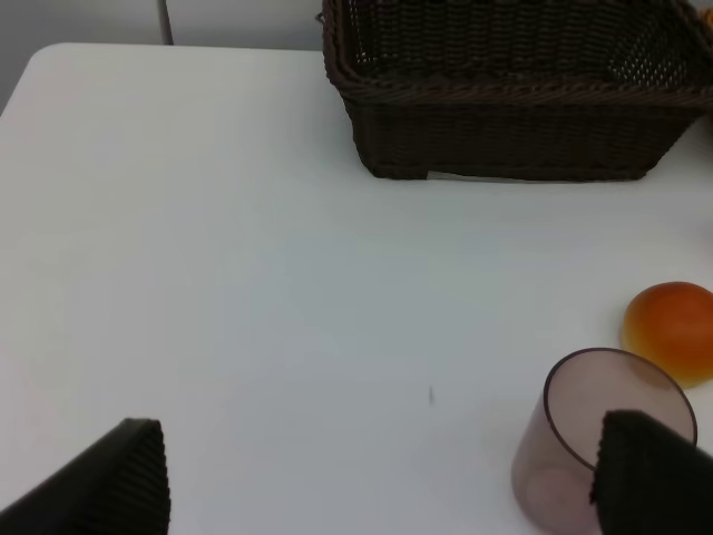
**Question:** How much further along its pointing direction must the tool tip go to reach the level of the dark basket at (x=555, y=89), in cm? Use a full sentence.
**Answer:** Ignoring sideways offset, the dark basket at (x=555, y=89) is ahead of the fingertips along the approach axis by 37.9 cm.

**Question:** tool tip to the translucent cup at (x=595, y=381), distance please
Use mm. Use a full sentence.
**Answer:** Distance from the claw tips to the translucent cup at (x=595, y=381) is estimated at 243 mm.

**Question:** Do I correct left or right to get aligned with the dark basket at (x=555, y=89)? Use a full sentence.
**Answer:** The side of the gripper that the dark basket at (x=555, y=89) is on is the right.

